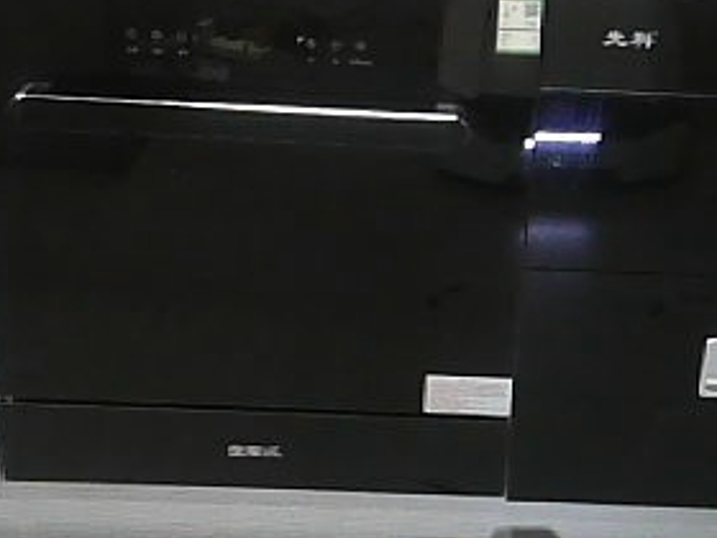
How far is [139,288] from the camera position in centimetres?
141.2

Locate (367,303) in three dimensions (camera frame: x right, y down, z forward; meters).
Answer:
(0.010, 0.039, 1.407)

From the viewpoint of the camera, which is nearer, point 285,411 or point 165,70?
point 165,70

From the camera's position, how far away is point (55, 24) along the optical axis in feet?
4.147

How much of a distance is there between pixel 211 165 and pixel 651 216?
460 mm

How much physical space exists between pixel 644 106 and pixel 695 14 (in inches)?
4.07

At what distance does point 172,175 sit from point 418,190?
0.251m

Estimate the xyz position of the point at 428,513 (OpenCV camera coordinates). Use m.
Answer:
(0.085, 0.297, 1.527)

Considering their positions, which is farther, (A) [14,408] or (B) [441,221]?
(A) [14,408]

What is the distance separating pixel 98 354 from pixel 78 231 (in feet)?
0.506

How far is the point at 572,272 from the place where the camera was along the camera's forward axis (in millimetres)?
1351

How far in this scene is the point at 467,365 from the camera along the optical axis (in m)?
1.433

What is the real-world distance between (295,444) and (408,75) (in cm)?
47.5

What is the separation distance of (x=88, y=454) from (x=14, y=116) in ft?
1.367

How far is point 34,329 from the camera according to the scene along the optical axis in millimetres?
1446

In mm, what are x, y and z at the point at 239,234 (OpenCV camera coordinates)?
(-126, -36, 1369)

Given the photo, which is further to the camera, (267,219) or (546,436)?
(546,436)

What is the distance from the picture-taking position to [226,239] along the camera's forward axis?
1373 millimetres

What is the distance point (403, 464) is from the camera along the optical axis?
1.499 meters

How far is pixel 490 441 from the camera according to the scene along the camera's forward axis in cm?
148.1

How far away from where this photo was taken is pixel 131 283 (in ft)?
4.619
